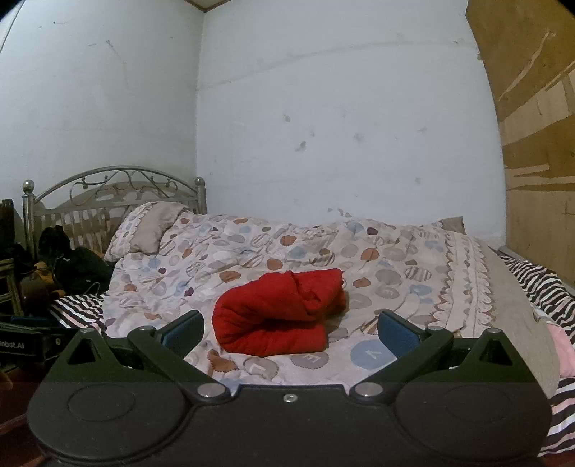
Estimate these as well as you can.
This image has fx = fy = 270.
The 3D distance between the spot at pixel [211, 117] and the spot at pixel [75, 199] comes to one hundred thirty-eight centimetres.
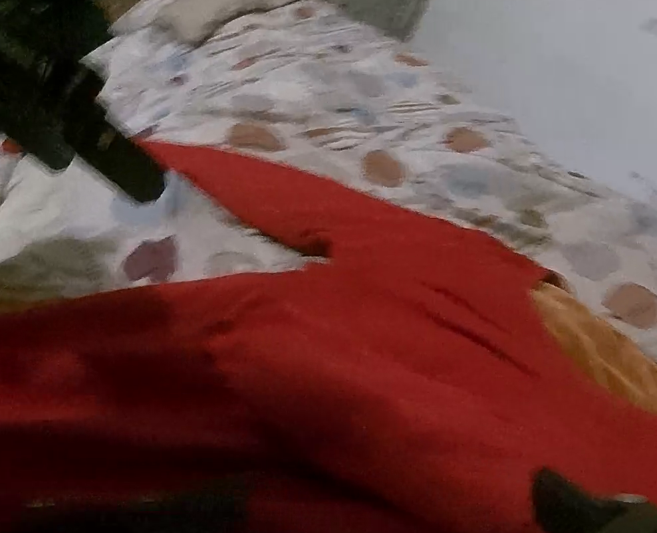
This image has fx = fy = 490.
The 3D distance between the spot at pixel [585, 248] and the spot at pixel [312, 20] comes to seventy-four centimetres.
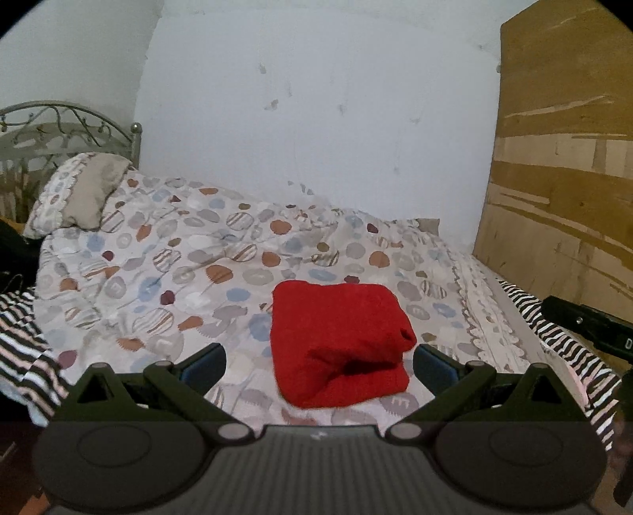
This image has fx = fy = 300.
The 3D distance between the spot at pixel [534, 206] and the spot at pixel [97, 97] comes to two hundred forty centimetres.
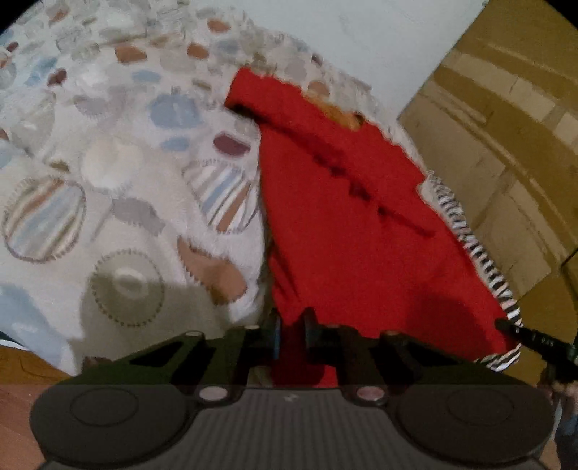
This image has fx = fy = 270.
The 3D distance between the spot at pixel [379, 88] and the spot at pixel [239, 79] comes to one hundred thirty-seven centimetres.
